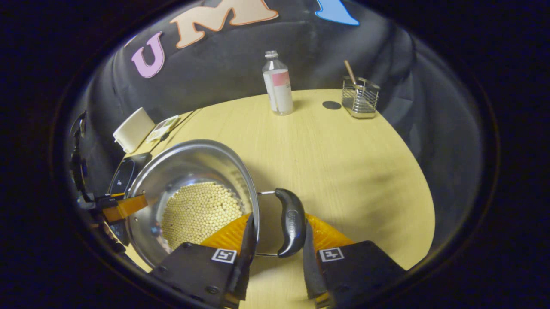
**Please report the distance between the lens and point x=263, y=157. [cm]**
roughly 26.6 centimetres

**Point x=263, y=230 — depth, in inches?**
roughly 6.8 inches

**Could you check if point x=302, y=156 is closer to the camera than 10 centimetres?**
no

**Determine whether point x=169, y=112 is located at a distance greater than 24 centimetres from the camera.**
yes

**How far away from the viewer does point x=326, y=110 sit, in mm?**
roughly 340 millimetres

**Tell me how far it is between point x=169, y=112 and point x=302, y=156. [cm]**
roughly 67.7 centimetres

